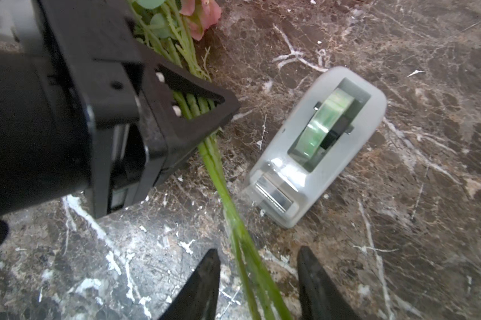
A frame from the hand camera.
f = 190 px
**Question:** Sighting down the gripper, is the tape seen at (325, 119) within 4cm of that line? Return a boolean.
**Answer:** false

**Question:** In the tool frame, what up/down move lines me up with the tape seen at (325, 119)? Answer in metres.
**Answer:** up by 0.050m

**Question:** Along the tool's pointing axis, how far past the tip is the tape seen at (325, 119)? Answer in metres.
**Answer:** 0.054m

